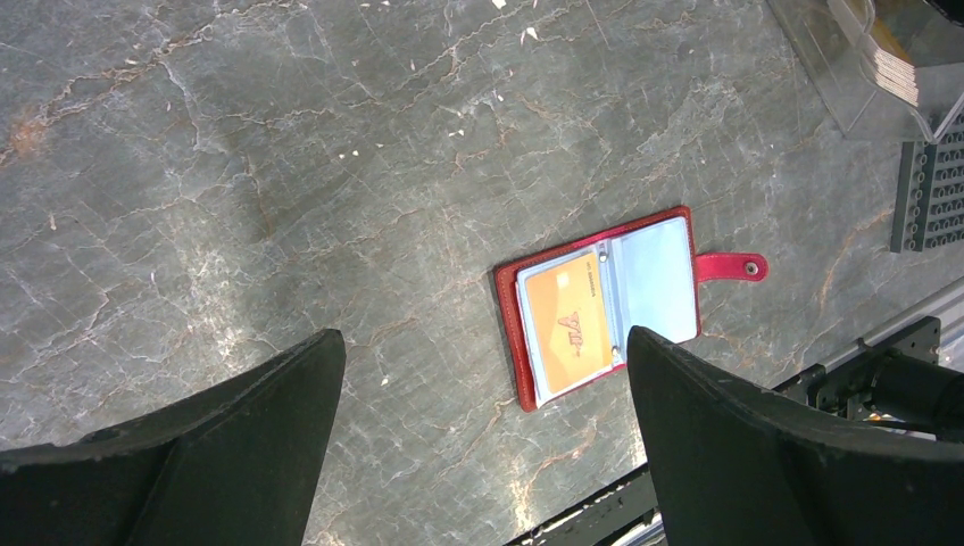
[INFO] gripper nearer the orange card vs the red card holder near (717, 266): the orange card
